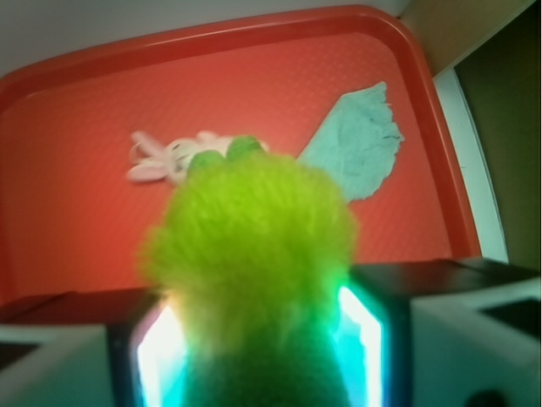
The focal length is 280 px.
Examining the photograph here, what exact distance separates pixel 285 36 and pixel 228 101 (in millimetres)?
80

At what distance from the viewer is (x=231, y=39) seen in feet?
0.78

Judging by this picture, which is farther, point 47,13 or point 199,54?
point 199,54

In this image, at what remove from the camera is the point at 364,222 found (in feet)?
0.78

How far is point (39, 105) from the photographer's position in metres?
0.23

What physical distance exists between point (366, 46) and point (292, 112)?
3.87 inches

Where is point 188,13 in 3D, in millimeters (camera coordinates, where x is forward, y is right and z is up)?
(218, -56, 157)

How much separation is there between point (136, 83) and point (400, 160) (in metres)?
0.24

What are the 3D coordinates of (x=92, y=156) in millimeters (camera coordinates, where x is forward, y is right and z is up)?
(226, -136, 42)

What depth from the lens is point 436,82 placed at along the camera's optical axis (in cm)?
26.1

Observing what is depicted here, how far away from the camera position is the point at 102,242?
8.66 inches

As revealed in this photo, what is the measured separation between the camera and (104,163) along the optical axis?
8.89 inches

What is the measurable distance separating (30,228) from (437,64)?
0.38 metres

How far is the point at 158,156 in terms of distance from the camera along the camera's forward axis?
224mm

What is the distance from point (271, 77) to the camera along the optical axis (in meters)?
0.24

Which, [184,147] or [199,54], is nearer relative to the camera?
[184,147]

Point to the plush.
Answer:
(255, 246)
